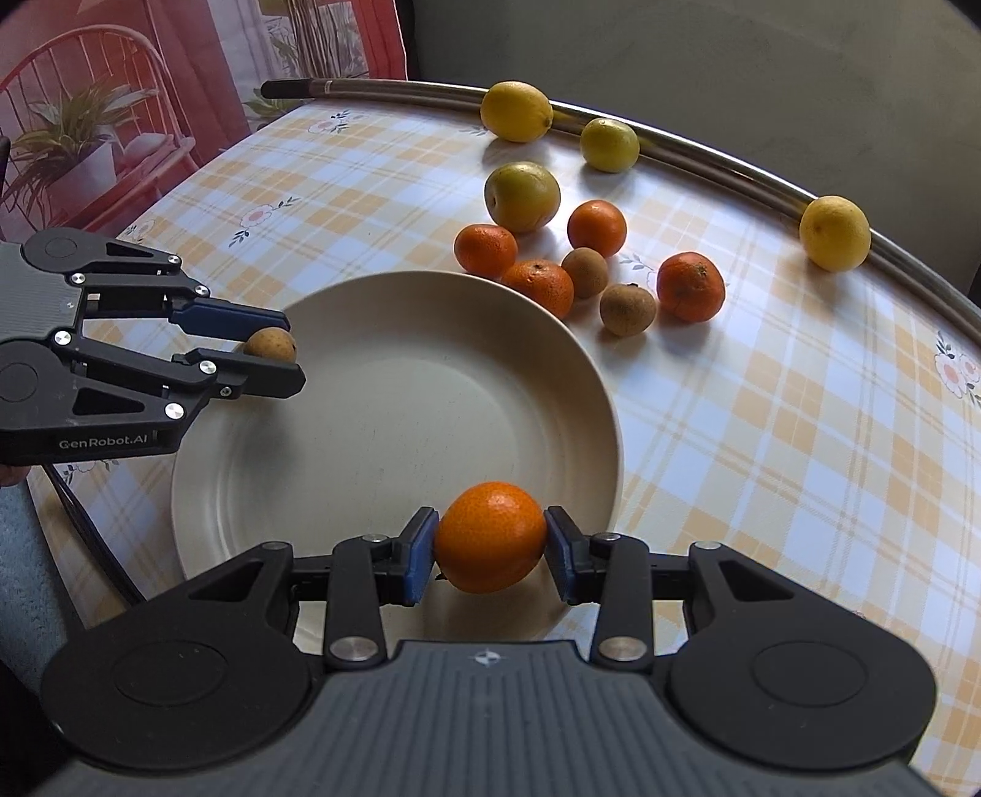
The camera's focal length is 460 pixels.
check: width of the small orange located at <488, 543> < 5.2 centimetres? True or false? True.
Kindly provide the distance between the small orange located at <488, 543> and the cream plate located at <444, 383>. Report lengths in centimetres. approx 11.0 centimetres
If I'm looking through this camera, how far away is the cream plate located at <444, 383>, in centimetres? About 21.7 centimetres.
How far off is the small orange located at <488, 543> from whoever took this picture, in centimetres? Depth: 12.1 centimetres.
